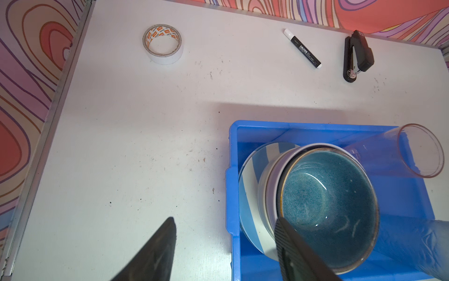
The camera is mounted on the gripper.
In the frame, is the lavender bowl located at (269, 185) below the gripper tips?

no

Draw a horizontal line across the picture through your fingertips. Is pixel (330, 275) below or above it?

below

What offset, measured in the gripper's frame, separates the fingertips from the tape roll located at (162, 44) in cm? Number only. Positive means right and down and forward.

-15.6, -10.7, +40.0

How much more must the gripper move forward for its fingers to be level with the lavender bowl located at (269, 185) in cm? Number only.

10.2

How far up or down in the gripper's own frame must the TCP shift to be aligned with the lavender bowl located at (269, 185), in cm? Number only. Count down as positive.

+6.2

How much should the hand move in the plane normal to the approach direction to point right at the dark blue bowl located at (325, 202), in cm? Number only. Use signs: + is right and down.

+16.7, +11.8

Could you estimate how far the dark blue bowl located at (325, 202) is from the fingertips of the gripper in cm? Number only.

23.9

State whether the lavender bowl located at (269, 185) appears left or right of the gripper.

right

